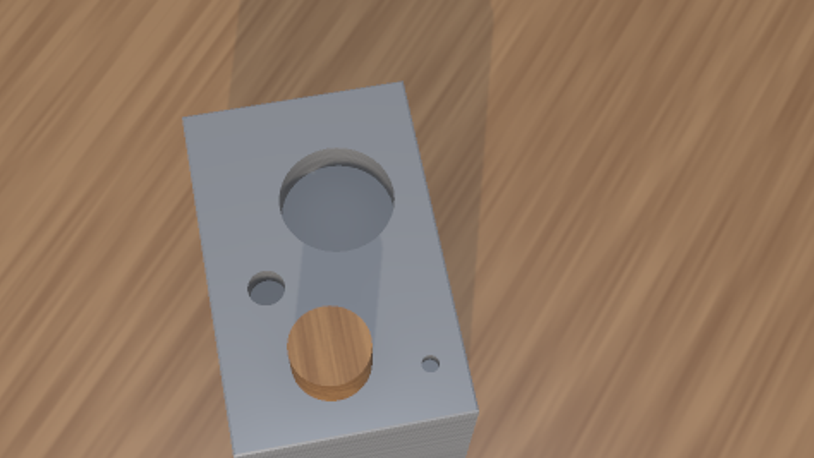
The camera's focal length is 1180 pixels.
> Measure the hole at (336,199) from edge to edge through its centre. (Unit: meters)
0.029
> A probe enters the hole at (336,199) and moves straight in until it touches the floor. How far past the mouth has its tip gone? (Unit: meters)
0.010
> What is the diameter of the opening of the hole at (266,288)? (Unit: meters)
0.009
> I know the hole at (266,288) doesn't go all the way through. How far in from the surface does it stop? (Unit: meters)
0.006
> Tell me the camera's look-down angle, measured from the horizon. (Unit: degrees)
65
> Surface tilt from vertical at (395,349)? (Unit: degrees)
90
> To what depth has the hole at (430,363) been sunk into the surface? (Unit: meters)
0.003
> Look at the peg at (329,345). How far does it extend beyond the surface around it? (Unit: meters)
0.012
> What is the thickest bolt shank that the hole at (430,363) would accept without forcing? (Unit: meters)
0.004
